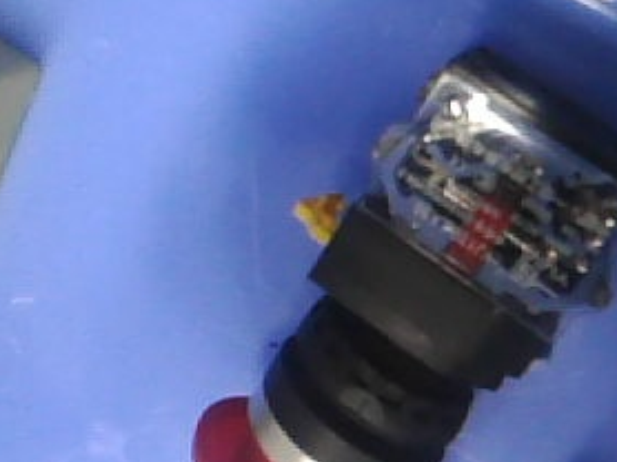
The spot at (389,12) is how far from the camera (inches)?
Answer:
Around 6.8 in.
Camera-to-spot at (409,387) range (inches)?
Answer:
Around 6.3 in.
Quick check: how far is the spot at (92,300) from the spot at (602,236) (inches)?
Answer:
Around 4.0 in.
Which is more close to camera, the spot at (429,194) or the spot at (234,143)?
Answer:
The spot at (429,194).
